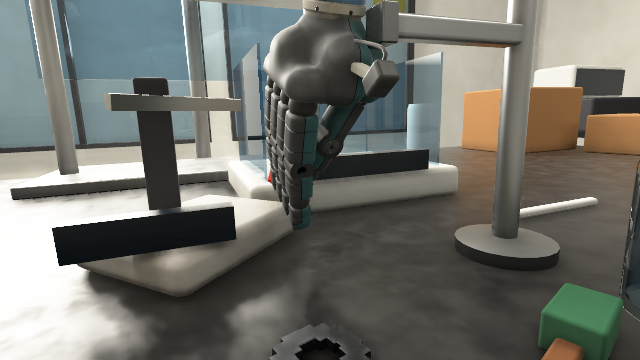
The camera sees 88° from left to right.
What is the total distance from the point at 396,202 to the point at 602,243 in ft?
0.998

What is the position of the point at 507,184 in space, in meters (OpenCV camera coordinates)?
(0.211, 0.005, 0.377)

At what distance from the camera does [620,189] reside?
687mm

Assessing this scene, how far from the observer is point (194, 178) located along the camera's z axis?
876 mm

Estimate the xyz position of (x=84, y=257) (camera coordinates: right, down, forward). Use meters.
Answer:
(-0.207, 0.068, 0.294)

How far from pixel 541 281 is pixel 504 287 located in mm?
42

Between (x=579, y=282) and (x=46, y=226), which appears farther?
(x=46, y=226)

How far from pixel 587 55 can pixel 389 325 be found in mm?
3989

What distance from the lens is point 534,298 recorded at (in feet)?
0.983

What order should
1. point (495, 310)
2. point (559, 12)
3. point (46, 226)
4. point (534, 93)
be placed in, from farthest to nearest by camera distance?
1. point (559, 12)
2. point (534, 93)
3. point (46, 226)
4. point (495, 310)

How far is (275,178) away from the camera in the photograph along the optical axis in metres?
0.428

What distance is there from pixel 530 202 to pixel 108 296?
65.8 centimetres

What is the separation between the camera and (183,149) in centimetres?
248.0

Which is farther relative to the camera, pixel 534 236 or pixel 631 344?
pixel 534 236

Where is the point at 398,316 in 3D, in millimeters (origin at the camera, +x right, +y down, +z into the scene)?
(65, 114, 279)

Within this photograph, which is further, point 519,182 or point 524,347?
point 519,182

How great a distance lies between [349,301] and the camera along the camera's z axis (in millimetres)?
304

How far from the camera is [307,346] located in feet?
0.781

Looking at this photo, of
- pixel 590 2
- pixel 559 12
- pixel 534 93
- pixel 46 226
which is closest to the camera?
pixel 46 226

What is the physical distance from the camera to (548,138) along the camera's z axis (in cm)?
132.1

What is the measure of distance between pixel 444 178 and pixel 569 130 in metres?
1.054

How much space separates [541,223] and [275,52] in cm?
45.2

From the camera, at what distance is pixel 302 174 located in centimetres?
33.7
